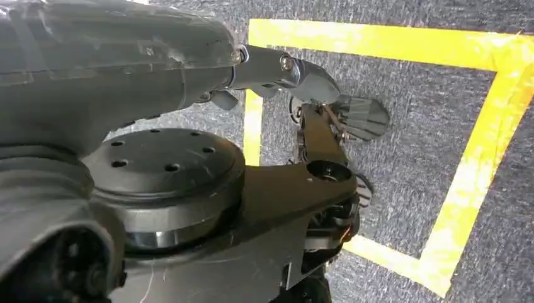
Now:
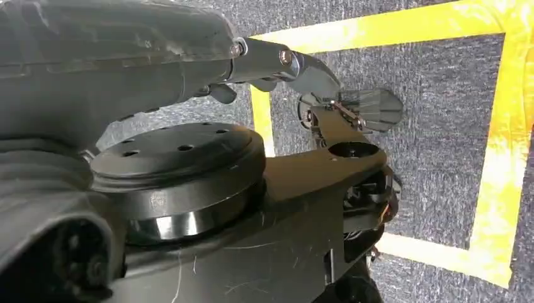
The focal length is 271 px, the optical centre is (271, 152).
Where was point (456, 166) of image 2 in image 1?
[425, 185]
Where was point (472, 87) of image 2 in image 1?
[456, 116]
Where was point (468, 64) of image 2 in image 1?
[457, 93]
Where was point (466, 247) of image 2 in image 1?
[418, 257]
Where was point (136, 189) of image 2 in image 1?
[122, 206]
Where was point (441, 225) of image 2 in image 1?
[400, 234]
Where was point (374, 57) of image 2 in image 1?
[373, 67]
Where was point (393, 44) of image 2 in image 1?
[393, 59]
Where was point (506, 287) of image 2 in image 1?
[443, 296]
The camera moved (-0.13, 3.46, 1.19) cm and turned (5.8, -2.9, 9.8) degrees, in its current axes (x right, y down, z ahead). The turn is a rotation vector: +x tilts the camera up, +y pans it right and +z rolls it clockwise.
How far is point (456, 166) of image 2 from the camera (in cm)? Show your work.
Match in image 1: (425, 185)
Lens distortion: small
Corrected for the turn = (425, 185) rotated by (-5.8, 2.9, -9.8) degrees = (452, 185)
Shift in y = 185 − 166 = 19 px
Pixels from centre = 185 − 152 = 33 px
Depth = (focal length × move down − pixels from centre × move ahead) / shift = (271 × 3.46 − 33 × 1.19) / 19 = (937.66 − 39.27) / 19 = 898.39 / 19 = 47.3 cm
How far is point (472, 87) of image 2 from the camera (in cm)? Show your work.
Match in image 1: (456, 116)
Lens distortion: small
Corrected for the turn = (456, 116) rotated by (-5.8, 2.9, -9.8) degrees = (467, 110)
Shift in y = 110 − 87 = 23 px
Pixels from centre = 110 − 152 = -42 px
Depth = (focal length × move down − pixels from centre × move ahead) / shift = (271 × 3.46 − (-42) × 1.19) / 23 = (937.66 − (-49.98)) / 23 = 987.64 / 23 = 42.9 cm
